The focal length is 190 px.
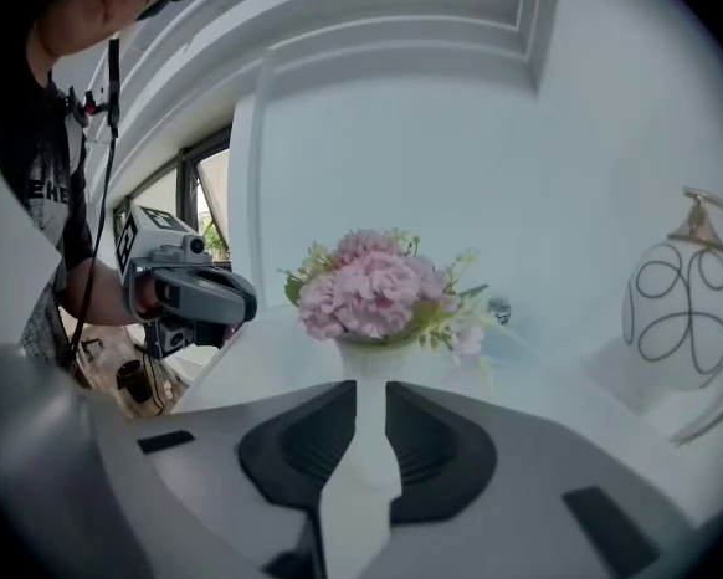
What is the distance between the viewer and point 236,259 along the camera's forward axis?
2.067 feet

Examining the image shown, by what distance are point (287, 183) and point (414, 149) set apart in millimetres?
403

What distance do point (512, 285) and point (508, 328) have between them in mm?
135

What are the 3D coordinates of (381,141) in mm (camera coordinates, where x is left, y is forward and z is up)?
(-56, 450, 419)

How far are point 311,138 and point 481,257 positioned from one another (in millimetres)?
626

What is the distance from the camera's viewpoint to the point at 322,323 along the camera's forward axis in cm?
11.5

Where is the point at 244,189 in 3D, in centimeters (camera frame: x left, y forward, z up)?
(40.8, 55.2, 34.9)

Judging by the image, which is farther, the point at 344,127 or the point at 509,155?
the point at 344,127

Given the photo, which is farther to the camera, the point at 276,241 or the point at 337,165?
the point at 276,241

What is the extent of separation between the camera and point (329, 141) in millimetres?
482

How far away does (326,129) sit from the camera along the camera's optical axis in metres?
0.47

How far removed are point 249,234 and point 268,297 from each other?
247mm

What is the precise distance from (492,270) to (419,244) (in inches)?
8.79

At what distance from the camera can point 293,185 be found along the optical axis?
54.7cm

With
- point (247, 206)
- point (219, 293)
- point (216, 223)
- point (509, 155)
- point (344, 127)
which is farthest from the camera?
point (216, 223)

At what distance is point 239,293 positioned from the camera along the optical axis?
14.3cm

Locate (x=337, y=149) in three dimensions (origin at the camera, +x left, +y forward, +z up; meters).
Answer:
(0.073, 0.485, 0.416)

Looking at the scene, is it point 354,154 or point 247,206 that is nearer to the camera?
point 354,154

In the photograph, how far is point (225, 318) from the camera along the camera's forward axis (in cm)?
13.5

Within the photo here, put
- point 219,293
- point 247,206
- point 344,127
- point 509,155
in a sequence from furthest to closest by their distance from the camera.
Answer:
1. point 247,206
2. point 344,127
3. point 509,155
4. point 219,293

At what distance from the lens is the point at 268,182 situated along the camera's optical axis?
565 millimetres

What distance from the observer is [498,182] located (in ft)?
1.32

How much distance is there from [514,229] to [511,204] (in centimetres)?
6.9
